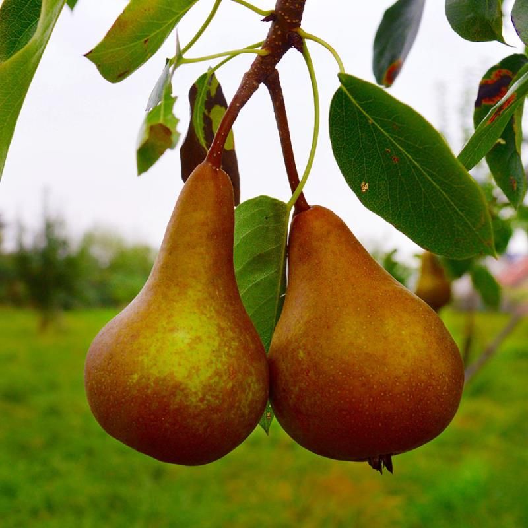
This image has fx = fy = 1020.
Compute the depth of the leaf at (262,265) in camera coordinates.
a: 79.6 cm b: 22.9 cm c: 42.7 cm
c
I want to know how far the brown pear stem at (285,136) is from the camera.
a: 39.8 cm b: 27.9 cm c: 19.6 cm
a
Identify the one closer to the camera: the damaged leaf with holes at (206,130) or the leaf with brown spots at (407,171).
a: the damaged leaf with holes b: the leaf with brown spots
b
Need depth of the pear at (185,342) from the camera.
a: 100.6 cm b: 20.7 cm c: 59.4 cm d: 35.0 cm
d
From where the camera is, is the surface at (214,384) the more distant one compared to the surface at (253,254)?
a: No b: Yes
a
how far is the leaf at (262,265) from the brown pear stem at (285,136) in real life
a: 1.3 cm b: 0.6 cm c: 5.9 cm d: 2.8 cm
c
